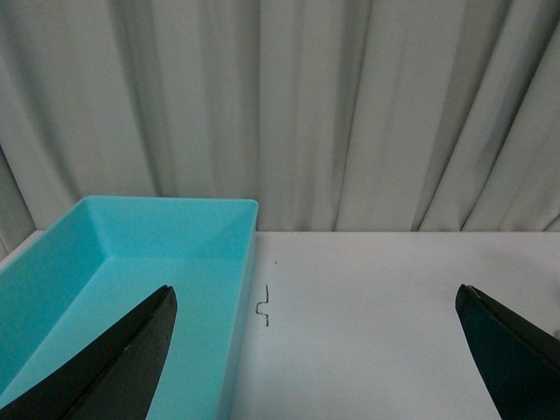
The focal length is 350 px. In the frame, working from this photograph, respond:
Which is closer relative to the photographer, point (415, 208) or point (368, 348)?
point (368, 348)

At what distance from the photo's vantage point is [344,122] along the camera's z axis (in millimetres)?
483

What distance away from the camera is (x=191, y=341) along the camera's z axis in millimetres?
395

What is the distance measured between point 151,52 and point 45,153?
0.734ft

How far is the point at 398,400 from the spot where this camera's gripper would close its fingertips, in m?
0.310

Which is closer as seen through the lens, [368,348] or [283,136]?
[368,348]

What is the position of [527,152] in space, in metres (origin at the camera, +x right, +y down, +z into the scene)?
(0.358, -0.090, 0.500)

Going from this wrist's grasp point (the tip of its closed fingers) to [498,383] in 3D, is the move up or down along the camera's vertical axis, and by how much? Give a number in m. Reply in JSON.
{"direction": "down", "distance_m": 0.020}

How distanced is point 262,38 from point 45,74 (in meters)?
0.290

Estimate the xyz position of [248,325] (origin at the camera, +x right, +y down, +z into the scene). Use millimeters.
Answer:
(-37, 132, 420)

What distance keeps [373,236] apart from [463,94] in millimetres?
247

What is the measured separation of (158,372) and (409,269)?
1.570 ft

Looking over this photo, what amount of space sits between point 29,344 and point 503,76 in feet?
2.117

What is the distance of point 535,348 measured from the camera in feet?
0.241

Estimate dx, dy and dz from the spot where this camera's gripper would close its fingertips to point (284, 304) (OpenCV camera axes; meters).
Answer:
(-0.002, 0.094, 0.348)

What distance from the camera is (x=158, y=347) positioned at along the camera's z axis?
8.9 cm

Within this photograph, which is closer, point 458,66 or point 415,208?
point 458,66

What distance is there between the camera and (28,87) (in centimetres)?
45.7

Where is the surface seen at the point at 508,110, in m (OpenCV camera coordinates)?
(0.320, -0.146, 0.483)

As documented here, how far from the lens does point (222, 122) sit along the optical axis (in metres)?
0.476

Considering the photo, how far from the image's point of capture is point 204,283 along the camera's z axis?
47.6 cm

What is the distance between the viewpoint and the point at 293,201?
0.553 metres

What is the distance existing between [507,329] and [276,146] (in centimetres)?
43.5

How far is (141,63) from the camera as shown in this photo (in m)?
0.447

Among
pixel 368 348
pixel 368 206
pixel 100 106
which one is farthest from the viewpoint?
pixel 368 206

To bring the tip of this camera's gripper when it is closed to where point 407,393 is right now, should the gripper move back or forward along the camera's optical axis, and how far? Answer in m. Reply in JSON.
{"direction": "forward", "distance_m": 0.247}

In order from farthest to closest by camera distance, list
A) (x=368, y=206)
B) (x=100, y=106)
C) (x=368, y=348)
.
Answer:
(x=368, y=206), (x=100, y=106), (x=368, y=348)
